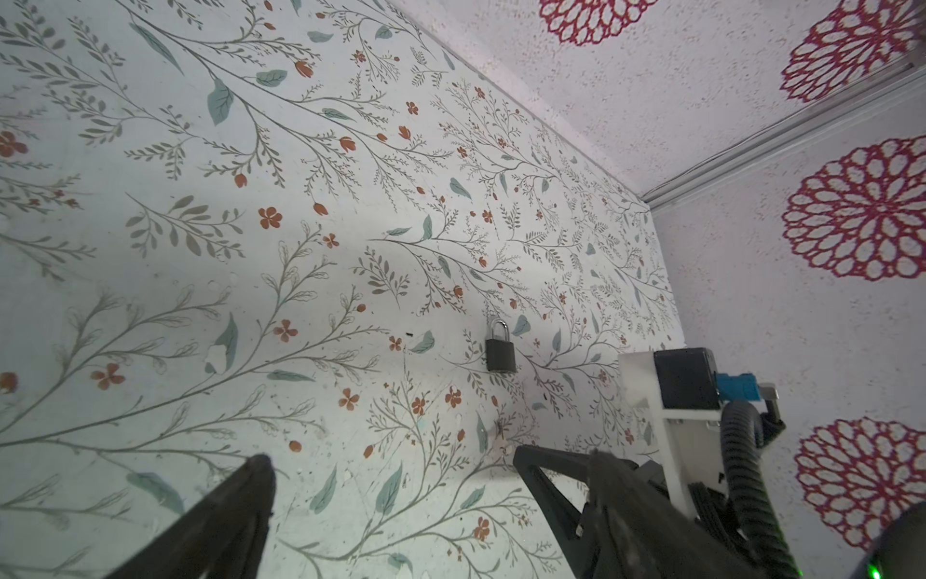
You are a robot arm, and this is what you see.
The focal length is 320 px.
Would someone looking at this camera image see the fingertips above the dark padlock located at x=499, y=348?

nope

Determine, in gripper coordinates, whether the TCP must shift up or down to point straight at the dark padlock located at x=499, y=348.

down

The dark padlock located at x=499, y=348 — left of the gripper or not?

nope

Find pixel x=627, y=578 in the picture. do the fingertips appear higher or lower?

higher

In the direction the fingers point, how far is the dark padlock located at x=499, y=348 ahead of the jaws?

19.5 cm

